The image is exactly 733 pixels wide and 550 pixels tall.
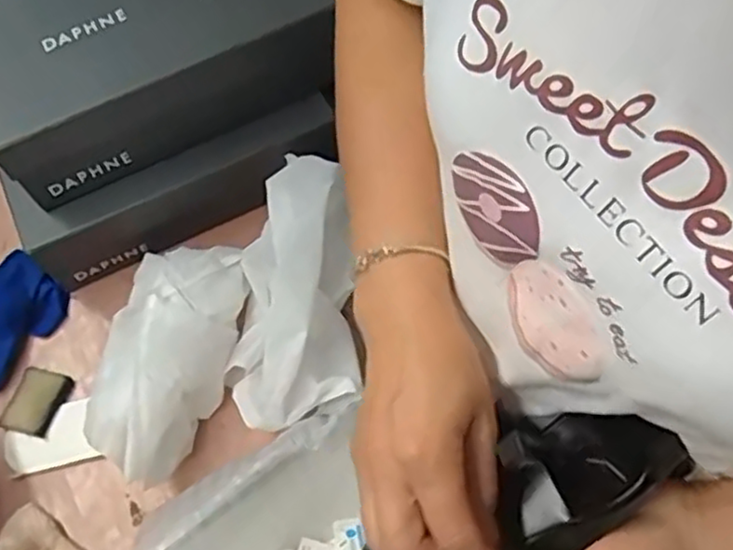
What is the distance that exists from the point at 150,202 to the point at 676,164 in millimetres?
487

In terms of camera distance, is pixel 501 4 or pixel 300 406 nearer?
pixel 501 4

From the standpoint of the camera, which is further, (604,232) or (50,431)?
(50,431)

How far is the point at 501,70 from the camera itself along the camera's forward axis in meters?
0.270

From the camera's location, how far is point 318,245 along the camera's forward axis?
577 millimetres

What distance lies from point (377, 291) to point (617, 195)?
0.493 ft

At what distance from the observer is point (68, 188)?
597mm

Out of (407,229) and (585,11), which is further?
(407,229)

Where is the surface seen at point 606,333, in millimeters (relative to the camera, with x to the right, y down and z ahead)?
(94, 23, 281)

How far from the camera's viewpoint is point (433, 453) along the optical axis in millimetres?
316

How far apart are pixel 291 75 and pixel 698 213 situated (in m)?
0.440

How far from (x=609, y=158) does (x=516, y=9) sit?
6.4 centimetres

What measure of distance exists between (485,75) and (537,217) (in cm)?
6.0

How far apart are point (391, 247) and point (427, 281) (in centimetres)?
2.6

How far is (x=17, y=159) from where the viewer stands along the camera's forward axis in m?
0.533

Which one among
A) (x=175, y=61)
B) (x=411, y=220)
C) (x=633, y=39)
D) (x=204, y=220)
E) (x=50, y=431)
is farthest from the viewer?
(x=204, y=220)

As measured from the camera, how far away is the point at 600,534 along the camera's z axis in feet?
1.136

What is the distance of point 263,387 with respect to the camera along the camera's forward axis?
570 millimetres

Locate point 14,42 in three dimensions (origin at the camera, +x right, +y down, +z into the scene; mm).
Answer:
(-283, -187, 553)

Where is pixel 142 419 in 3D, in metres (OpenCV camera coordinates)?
(-0.173, 0.112, 0.540)

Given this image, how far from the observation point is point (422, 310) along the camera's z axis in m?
0.363

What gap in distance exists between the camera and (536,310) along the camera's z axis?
31.5 centimetres

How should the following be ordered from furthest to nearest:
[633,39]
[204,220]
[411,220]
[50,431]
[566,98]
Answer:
[204,220] > [50,431] > [411,220] > [566,98] > [633,39]
